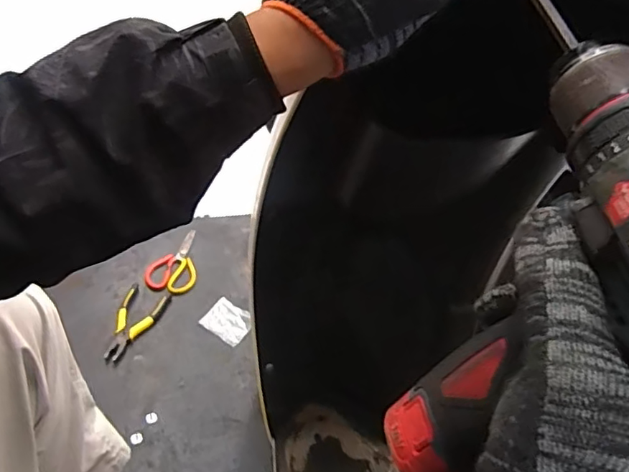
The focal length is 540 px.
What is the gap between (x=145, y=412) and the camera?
955 millimetres

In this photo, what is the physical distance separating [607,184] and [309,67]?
16.3cm

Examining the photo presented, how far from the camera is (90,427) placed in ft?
2.166

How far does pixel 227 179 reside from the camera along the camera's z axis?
4.240ft

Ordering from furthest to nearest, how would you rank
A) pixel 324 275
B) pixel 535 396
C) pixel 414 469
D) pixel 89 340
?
1. pixel 89 340
2. pixel 324 275
3. pixel 414 469
4. pixel 535 396

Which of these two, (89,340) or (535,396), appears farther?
(89,340)

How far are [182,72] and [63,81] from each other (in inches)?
2.55

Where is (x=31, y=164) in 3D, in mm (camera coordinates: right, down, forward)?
(-157, -40, 288)

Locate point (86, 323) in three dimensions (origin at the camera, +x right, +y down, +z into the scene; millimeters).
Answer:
(-467, 178, 1069)

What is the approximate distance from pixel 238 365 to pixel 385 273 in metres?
0.560

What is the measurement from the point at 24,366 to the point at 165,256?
0.764m

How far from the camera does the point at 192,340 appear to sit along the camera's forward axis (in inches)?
42.93

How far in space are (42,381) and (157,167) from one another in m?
0.304

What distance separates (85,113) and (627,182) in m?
0.251

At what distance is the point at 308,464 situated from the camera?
2.071 feet

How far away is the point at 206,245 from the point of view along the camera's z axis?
128.8 centimetres

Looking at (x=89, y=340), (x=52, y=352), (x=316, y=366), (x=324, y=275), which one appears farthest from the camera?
(x=89, y=340)

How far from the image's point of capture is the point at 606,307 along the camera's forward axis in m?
0.209

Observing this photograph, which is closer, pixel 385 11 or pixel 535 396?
pixel 535 396

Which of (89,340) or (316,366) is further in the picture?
(89,340)

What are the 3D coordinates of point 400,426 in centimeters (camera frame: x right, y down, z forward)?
(4.4, 10.0, 28.8)

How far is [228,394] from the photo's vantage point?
1016mm

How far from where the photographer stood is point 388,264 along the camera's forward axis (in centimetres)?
59.3
